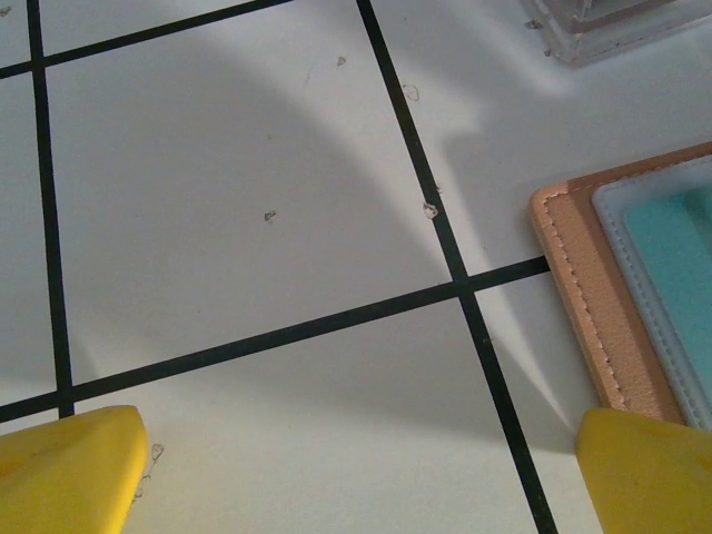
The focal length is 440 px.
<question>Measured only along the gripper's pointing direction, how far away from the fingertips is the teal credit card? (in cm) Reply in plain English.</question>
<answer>The approach depth from the fingertips to the teal credit card is about 2.5 cm.</answer>
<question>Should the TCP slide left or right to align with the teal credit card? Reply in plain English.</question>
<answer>In the photo, the teal credit card is found to the right of the gripper.</answer>
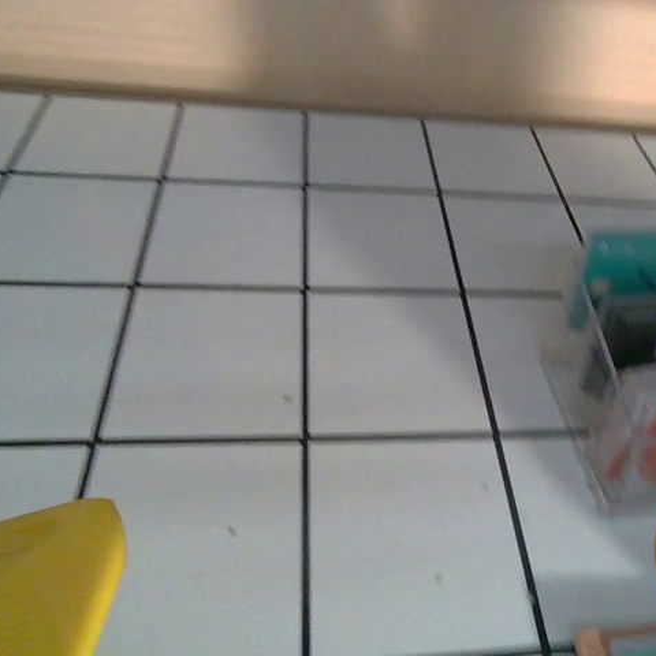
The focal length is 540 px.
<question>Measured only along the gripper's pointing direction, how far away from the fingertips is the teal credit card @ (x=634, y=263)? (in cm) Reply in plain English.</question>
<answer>The approach depth from the fingertips to the teal credit card @ (x=634, y=263) is about 19.9 cm.</answer>
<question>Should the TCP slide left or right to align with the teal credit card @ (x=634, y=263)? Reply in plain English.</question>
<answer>In the photo, the teal credit card @ (x=634, y=263) is found to the right of the gripper.</answer>
